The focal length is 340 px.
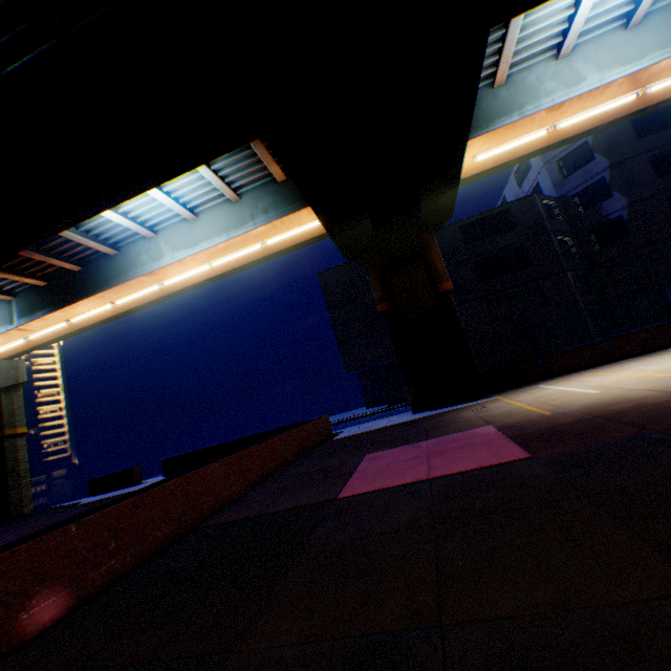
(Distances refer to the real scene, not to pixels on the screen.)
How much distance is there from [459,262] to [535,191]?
41.4ft

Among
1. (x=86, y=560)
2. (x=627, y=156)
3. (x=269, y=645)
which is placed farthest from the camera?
(x=627, y=156)

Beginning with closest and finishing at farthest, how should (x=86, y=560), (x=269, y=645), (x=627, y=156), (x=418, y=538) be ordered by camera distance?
1. (x=269, y=645)
2. (x=418, y=538)
3. (x=86, y=560)
4. (x=627, y=156)

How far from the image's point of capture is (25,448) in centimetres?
2050

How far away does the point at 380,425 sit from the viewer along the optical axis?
1348 centimetres

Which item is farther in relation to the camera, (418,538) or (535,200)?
(535,200)

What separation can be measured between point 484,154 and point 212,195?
9078mm

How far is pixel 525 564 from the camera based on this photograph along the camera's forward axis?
248 centimetres

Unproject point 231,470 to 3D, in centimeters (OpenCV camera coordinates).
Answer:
(-235, 304, 757)

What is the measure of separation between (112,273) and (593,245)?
30.2 m

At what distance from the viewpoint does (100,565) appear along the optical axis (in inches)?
172

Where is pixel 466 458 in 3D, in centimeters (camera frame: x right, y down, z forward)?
(217, 204, 557)

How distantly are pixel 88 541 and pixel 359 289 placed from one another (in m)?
23.5

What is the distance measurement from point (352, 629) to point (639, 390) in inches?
305

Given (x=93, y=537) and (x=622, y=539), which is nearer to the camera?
(x=622, y=539)

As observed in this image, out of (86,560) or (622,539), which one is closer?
(622,539)

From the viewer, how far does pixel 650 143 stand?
22547 mm

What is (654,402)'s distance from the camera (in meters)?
5.77

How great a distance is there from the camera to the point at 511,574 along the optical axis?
7.93 ft

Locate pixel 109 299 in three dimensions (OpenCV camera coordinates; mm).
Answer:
(-9018, -1444, 13391)

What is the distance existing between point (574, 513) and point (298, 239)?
38.5 ft

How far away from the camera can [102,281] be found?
12734 millimetres

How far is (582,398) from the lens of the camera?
25.2 feet
